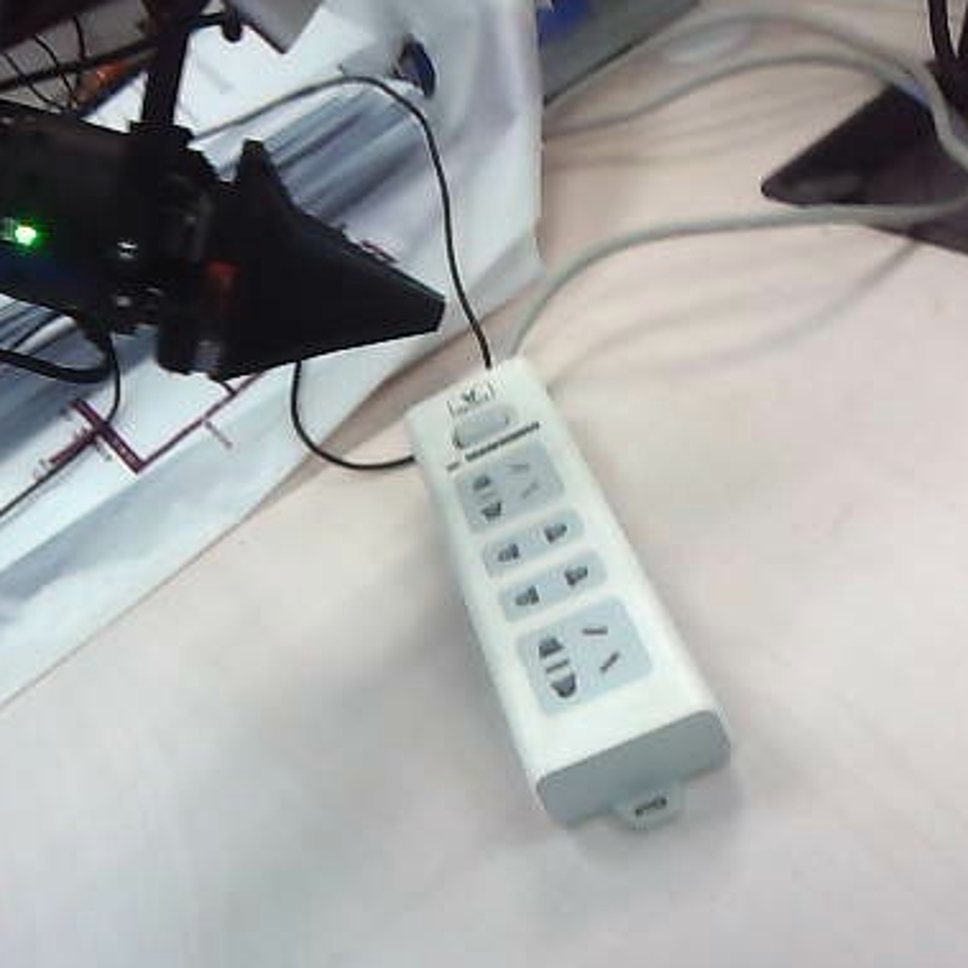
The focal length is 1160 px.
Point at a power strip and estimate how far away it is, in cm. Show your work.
Location: (606, 701)
Edge pixels: (480, 642), (638, 563)
Size in the image = √((638 − 480)² + (642 − 563)²) = 177 px
Actual size ≈ 5.5 cm
Depth = focal length × actual size ÷ size in the image = 1160 × 5.5 ÷ 177 = 36.0 cm
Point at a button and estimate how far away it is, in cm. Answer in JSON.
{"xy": [476, 427], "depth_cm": 43.7}
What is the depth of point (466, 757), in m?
0.381
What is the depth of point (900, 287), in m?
0.449
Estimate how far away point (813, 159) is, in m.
0.528
